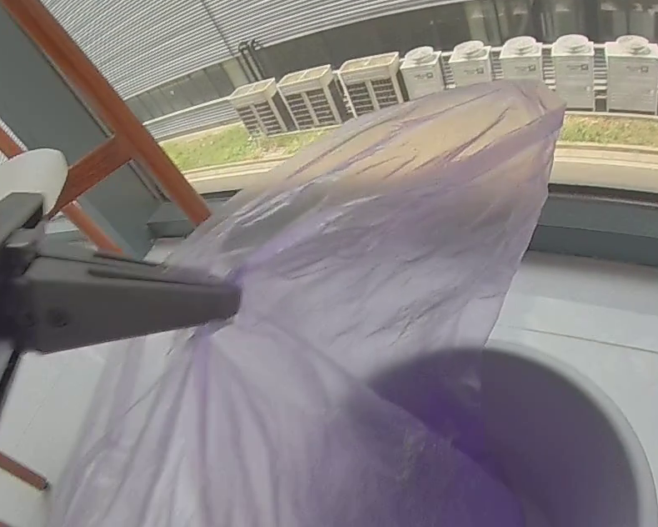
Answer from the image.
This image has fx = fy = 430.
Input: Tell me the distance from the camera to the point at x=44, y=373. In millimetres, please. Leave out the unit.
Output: 883
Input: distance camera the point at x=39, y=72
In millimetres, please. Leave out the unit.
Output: 787
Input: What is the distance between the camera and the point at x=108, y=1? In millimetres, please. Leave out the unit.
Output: 686
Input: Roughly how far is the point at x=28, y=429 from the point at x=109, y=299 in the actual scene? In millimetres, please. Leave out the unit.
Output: 932
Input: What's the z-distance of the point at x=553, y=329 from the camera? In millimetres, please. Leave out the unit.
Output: 533
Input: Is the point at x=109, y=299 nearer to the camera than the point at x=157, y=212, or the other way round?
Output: point at x=109, y=299
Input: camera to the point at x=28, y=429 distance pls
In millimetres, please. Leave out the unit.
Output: 767
